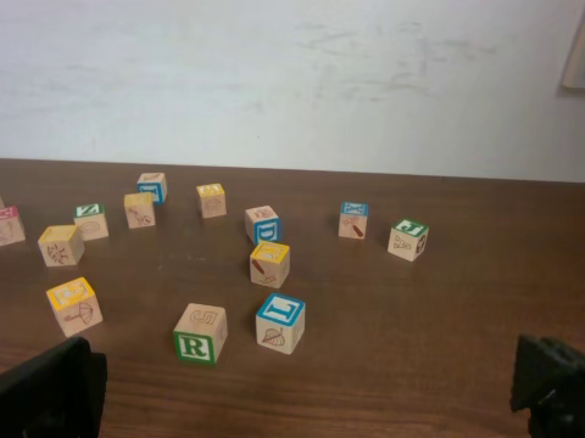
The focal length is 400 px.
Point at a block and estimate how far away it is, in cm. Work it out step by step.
Position in the image: (201, 327)
Edges: (196, 362), (204, 305)
Apparent size = √((204 - 196)² + (362 - 305)²) = 58 px
Real size ≈ 4.3 cm
Distance = focal length × real size / apparent size = 400 × 4.3 / 58 = 29.7 cm
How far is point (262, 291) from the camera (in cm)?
37.4
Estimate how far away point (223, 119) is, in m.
0.601
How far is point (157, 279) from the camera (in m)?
0.389
